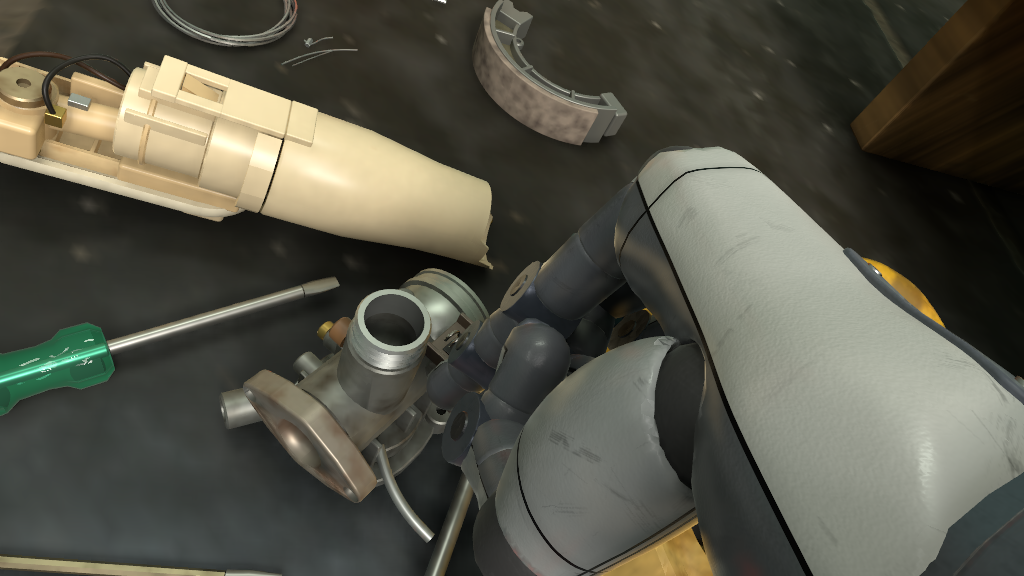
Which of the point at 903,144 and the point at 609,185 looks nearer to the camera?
the point at 609,185

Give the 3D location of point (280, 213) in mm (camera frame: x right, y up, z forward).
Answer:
(-86, 28, 252)

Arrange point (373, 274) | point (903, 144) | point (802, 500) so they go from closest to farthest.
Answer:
1. point (802, 500)
2. point (373, 274)
3. point (903, 144)

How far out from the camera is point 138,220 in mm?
264

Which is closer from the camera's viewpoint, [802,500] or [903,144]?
[802,500]

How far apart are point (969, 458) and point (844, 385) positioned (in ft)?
0.044

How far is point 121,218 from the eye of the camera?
26.2 cm

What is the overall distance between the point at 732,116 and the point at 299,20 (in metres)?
0.273

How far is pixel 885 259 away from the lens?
1.355 feet

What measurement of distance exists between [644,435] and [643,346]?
0.014m

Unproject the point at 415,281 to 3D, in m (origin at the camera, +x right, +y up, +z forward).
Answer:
(-0.034, 0.002, 0.238)

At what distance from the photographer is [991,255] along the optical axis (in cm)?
45.6

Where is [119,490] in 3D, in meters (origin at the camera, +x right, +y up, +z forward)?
(-0.121, -0.062, 0.210)

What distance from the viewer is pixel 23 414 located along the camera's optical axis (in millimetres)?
213

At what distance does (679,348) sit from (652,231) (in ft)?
0.085

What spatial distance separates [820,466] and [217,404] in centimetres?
21.0

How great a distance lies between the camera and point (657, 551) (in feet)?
0.667

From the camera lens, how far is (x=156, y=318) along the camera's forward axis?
24.4cm

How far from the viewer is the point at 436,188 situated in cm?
26.7

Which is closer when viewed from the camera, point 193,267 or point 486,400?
point 486,400

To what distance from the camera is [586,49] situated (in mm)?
436

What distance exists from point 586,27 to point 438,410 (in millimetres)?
304

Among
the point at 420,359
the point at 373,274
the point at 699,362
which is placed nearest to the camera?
the point at 699,362
